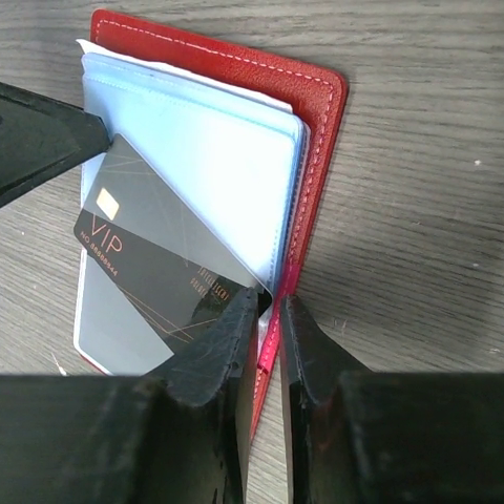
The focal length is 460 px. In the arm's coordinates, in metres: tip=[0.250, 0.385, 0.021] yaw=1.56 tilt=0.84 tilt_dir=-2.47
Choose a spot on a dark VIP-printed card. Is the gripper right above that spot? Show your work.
Dark VIP-printed card: at (133, 263)
Where the gripper would land: (279, 298)
Error right in the image ≈ -0.062 m
Error up in the image ≈ 0.005 m
Image right, in the arm's axes = (cos(yaw), sin(yaw)) = (cos(1.56), sin(1.56)) = (0.011, 1.000)
Image up, in the arm's axes = (-sin(yaw), cos(yaw)) = (-1.000, 0.011)
Move = error right · image right + error up · image up = -0.062 · (0.011, 1.000) + 0.005 · (-1.000, 0.011) = (-0.006, -0.062) m
Target = tip + move = (0.250, 0.385) + (-0.006, -0.062) = (0.244, 0.323) m
Distance to move = √((-0.006)² + (-0.062)²) = 0.062 m
Lined up (within 0.02 m)? 0.062 ≥ 0.02, so no
